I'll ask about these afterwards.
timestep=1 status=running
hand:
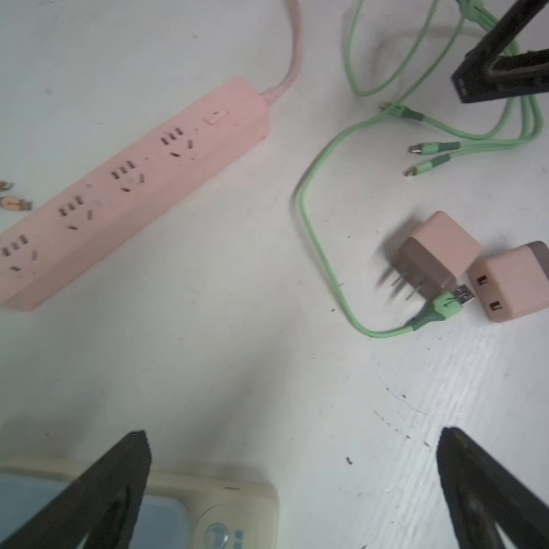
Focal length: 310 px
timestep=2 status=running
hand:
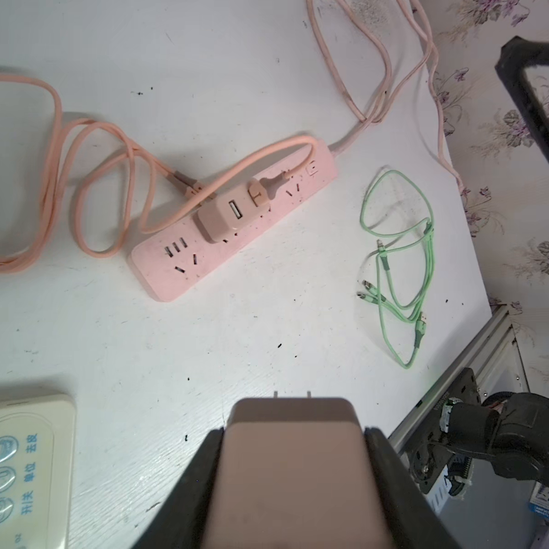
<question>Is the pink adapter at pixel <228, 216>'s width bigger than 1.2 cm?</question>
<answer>Yes</answer>
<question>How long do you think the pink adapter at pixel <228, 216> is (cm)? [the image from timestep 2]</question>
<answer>5 cm</answer>
